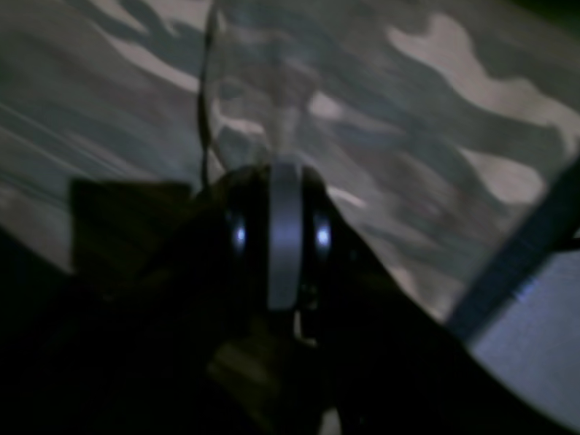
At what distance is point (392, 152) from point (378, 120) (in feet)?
0.04

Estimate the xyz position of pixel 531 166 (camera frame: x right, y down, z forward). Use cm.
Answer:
(8.7, -1.8, 14.6)

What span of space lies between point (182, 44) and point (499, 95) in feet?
0.37

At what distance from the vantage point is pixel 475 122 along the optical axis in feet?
0.48

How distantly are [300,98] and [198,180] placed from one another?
0.05 meters

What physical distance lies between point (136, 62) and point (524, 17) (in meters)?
0.14

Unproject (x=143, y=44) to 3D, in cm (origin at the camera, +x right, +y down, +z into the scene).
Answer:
(-5.1, -6.0, 13.6)

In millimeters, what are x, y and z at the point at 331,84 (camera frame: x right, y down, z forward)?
(14, -47, 143)

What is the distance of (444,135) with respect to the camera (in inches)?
5.71

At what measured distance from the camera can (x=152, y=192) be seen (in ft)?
0.46

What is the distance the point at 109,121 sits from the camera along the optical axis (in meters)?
0.14

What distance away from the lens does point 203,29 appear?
5.44 inches

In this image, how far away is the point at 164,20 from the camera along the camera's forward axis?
0.448 ft

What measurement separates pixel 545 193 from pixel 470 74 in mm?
51

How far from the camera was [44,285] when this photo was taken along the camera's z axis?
0.456 ft

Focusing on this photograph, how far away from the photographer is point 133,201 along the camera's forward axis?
139mm

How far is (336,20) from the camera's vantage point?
0.464 feet
